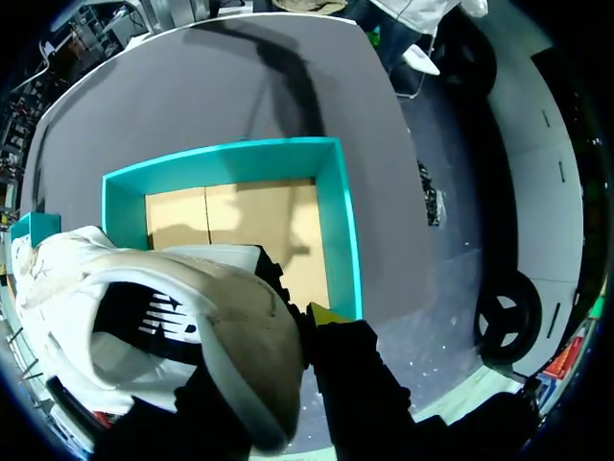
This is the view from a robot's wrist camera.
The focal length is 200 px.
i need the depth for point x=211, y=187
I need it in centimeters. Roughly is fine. 36 centimeters
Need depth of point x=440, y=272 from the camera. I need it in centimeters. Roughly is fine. 138 centimeters
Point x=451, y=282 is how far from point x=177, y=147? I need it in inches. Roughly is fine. 80 inches
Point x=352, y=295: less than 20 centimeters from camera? No
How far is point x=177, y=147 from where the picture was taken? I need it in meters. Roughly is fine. 0.35 meters
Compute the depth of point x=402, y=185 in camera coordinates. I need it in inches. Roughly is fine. 17 inches
